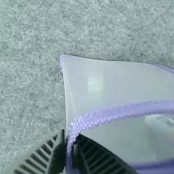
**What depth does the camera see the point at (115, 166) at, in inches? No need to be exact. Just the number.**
4

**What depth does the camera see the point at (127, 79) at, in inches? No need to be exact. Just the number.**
10

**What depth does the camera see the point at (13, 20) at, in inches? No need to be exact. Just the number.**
11

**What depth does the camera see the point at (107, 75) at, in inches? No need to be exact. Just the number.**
10

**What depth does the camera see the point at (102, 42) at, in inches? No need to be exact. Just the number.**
11

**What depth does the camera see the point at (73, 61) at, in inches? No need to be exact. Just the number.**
11

